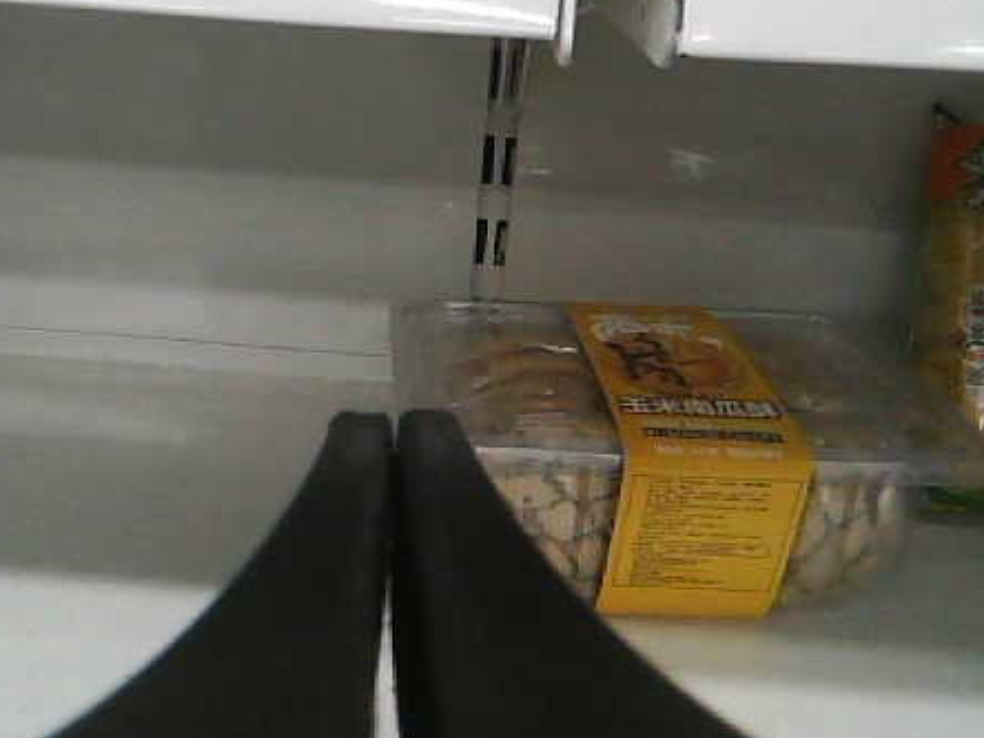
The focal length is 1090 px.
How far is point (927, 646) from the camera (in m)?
0.461
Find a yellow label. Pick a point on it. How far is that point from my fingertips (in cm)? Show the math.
Where the fingertips would meet: pixel (403, 487), depth: about 12.0 cm
Yellow label: pixel (716, 475), depth: about 42.1 cm
Forward = object depth - fingertip depth = 42.1 - 12.0 = 30.1 cm
Right of the fingertips: about 12.0 cm
Down from the fingertips: about 7.0 cm
Distance = sqrt(forward^2 + right^2 + down^2) = sqrt(30.1^2 + 12.0^2 + 7.0^2) = 33.2 cm
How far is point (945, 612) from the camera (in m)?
0.483
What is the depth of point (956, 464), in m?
0.437
